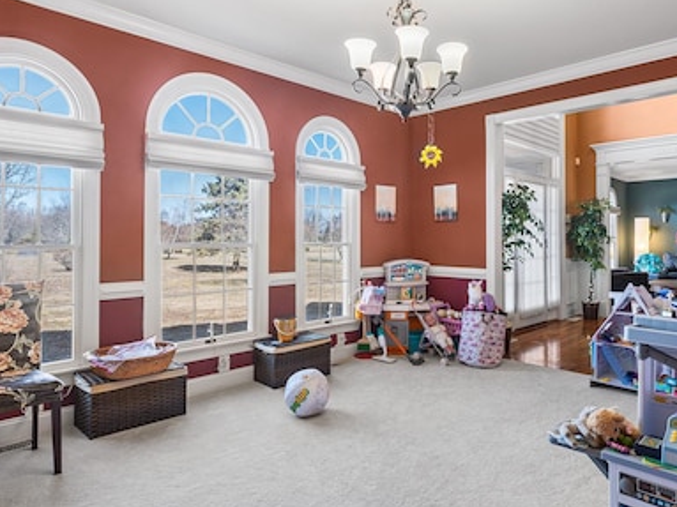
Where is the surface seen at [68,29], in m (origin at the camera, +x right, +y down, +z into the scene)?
(-1.81, -1.53, 3.48)

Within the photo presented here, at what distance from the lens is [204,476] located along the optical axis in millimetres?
2693

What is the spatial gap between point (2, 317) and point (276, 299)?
81.4 inches

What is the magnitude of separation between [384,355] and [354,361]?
0.31m

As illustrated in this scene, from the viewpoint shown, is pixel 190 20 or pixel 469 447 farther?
pixel 190 20

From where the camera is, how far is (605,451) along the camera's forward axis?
62.1 inches

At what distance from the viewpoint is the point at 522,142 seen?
244 inches

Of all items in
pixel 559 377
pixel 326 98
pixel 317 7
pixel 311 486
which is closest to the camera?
pixel 311 486

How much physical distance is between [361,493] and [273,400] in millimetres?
1577

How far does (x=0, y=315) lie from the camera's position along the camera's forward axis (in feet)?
9.81

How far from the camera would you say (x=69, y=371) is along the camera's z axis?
3.51m

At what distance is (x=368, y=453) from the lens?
2.86 m

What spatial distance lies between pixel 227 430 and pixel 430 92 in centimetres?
251

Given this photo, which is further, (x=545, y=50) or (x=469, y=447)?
(x=545, y=50)

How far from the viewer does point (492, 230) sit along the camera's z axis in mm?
4984

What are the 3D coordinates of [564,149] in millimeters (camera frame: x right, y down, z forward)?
(3465, -1591, 6939)

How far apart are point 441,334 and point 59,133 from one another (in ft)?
11.9

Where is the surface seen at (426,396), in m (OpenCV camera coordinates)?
(0.72, 1.14, 3.81)

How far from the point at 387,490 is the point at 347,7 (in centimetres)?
303

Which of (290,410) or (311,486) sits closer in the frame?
(311,486)

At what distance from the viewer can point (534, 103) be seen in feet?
15.1

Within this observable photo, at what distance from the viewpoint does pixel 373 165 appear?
213 inches

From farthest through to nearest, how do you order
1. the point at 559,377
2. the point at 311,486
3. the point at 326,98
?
the point at 326,98 > the point at 559,377 > the point at 311,486
